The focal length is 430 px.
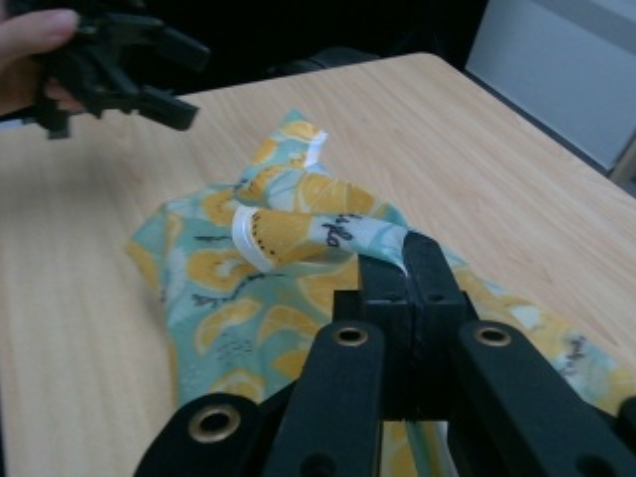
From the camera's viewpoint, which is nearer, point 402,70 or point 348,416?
point 348,416

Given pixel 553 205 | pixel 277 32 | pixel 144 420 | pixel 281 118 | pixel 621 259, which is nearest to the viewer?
pixel 144 420

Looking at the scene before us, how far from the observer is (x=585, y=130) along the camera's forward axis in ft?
4.44

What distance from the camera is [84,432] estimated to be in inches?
10.99

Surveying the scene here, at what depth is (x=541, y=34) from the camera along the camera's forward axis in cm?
136.7

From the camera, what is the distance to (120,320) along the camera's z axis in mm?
331

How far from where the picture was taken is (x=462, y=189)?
44.9 cm

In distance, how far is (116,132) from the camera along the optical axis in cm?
48.6

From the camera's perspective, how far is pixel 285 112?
1.744 ft

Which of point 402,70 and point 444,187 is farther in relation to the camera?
point 402,70

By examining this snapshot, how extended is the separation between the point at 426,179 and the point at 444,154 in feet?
0.19

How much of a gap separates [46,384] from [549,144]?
1.839ft

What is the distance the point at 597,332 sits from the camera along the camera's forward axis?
0.34 meters

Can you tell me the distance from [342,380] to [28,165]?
0.48 meters

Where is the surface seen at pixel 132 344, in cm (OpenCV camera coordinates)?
(-13.1, 7.5, 31.8)

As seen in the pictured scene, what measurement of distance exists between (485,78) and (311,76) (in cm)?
127.5

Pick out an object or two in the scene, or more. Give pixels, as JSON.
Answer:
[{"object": "printed fabric", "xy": [265, 239]}]

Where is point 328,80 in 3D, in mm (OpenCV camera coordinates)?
(16, -216, 591)
